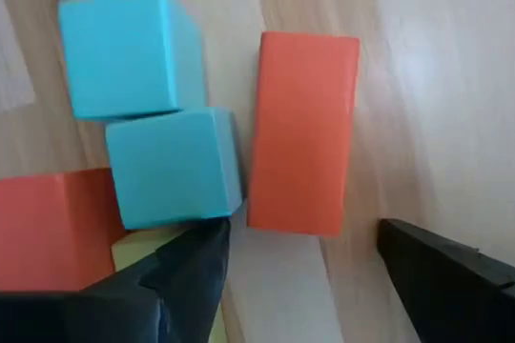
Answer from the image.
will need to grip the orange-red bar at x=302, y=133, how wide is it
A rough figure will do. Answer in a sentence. The real-world width of the orange-red bar at x=302, y=133 is close to 3cm.
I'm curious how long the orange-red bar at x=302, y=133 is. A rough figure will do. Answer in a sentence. The object referred to as the orange-red bar at x=302, y=133 is roughly 5cm long.
